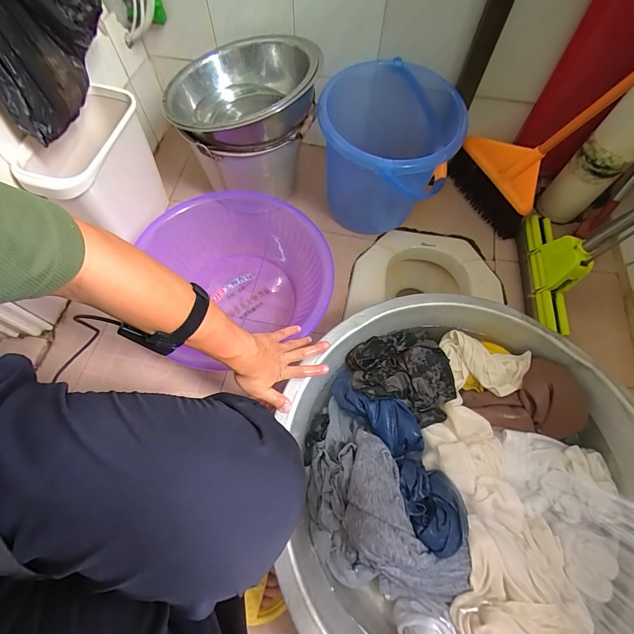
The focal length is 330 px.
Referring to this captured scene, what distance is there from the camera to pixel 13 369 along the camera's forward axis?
37.3cm

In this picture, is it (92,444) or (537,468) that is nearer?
(92,444)

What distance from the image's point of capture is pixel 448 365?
0.65 m

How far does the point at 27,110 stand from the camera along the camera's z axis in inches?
20.60

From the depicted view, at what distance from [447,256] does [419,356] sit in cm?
38.1

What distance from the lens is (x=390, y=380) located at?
0.62 meters

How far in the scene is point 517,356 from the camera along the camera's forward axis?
0.66 m

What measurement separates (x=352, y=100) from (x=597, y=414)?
0.86 meters

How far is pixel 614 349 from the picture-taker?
76.5cm

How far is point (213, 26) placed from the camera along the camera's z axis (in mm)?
688

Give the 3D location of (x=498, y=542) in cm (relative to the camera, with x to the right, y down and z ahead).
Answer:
(28.2, 35.1, 52.1)

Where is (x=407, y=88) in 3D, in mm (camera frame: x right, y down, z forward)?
(220, -557, 816)

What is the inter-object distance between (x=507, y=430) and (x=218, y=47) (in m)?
1.01

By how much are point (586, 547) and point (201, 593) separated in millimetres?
602

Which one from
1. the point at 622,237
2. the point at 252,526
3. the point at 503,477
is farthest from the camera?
the point at 622,237

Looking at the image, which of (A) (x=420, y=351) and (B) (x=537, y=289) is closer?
(A) (x=420, y=351)

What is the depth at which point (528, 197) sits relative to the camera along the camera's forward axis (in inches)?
32.48

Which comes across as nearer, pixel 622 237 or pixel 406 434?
pixel 406 434

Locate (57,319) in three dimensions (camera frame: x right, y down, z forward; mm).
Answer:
(-597, 6, 770)

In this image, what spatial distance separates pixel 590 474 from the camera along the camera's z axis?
0.56 m

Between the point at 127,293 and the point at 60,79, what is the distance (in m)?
0.51

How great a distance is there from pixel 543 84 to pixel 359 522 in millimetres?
1015

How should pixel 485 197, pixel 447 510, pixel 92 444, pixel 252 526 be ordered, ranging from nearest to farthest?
pixel 252 526
pixel 92 444
pixel 447 510
pixel 485 197
